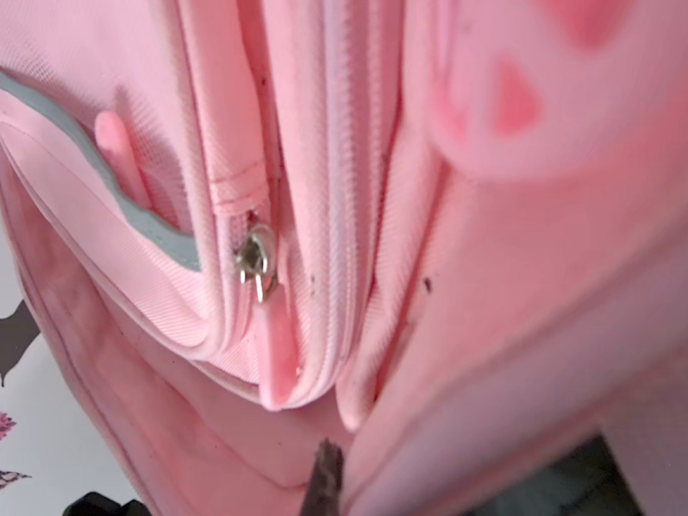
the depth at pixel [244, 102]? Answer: roughly 3.4 in
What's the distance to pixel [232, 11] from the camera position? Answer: roughly 3.0 in
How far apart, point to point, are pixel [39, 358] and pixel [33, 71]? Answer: roughly 21.1 in
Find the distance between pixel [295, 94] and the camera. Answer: roughly 2.7 in
